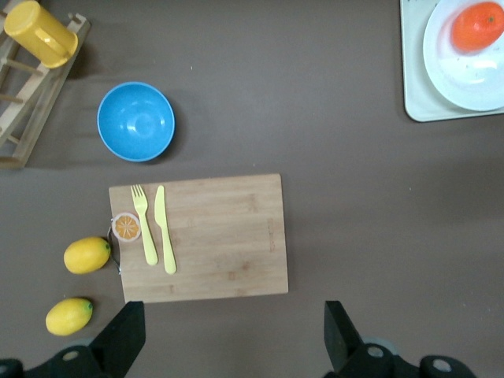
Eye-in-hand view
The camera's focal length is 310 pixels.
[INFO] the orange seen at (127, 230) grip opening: 54 mm
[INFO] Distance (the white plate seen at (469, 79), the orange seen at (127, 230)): 708 mm
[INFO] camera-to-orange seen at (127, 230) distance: 583 mm
